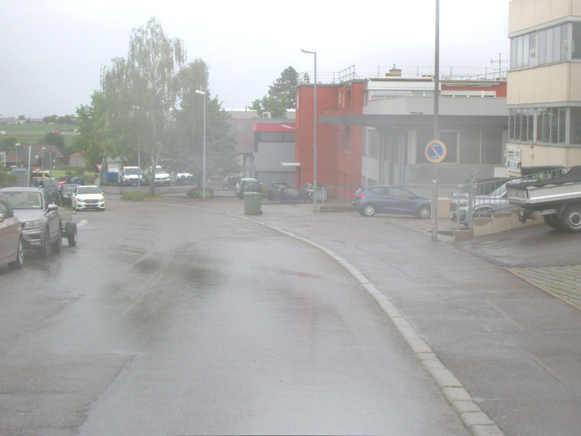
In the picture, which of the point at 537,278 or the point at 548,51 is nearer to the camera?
the point at 537,278

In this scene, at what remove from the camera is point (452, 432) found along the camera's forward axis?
26.9ft

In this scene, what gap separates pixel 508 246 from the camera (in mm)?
29002

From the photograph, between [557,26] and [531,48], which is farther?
[531,48]

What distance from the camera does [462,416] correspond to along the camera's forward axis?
8.55 metres

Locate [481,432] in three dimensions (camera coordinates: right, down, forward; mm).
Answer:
(1225, 1372, 8023)

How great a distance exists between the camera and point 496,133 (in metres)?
70.6

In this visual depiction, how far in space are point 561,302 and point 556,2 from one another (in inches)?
1474

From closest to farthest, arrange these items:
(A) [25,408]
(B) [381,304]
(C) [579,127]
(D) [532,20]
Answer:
(A) [25,408] → (B) [381,304] → (C) [579,127] → (D) [532,20]

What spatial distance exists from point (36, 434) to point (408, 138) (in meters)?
67.2

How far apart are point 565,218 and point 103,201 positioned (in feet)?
156

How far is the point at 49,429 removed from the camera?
314 inches

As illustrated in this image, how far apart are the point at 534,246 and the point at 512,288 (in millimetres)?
10219

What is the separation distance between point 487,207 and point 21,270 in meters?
19.3

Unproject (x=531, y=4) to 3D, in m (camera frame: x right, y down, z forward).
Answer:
(10.78, -9.51, 55.86)

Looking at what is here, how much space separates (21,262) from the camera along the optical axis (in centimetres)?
2467

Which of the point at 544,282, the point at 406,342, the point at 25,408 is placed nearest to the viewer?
the point at 25,408

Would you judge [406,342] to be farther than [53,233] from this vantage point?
No

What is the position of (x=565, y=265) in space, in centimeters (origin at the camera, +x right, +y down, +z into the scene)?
(506, 88, 2304)

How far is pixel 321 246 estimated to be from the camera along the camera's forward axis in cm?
3123

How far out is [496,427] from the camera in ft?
27.1

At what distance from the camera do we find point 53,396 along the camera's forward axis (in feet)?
30.3

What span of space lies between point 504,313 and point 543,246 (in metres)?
13.6
